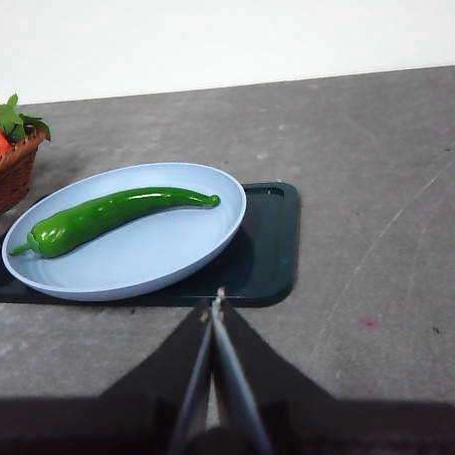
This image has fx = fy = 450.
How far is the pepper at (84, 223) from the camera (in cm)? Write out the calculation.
True size: about 15.0 cm
Edge pixels: (21, 244), (191, 190)
Size in pixels = sqrt((191 - 21)^2 + (244 - 190)^2) = 178 px
Depth = focal length * true size / size in pixels = 450 * 15.0 / 178 = 37.9 cm
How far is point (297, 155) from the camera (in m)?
0.493
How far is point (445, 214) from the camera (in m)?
0.359
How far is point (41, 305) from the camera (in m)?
0.341
